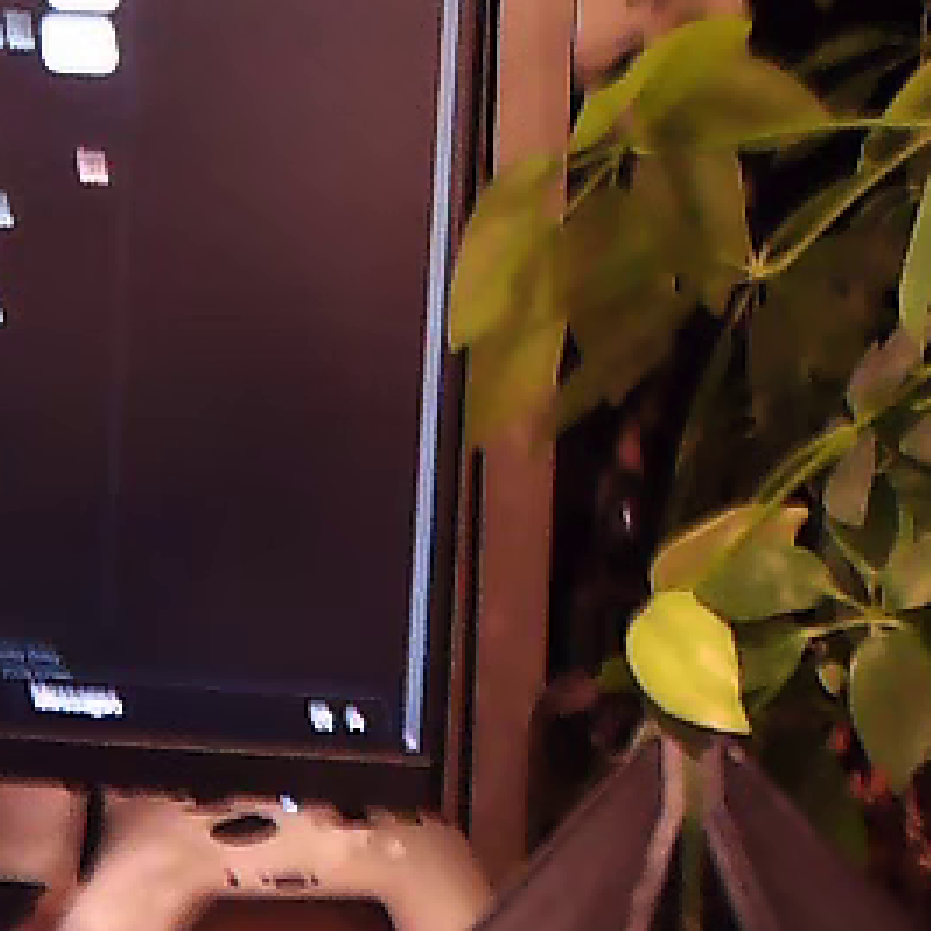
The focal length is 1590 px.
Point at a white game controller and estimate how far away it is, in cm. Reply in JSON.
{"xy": [176, 859], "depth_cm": 59.3}
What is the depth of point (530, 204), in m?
0.46
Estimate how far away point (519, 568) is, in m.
0.59
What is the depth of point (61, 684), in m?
0.48
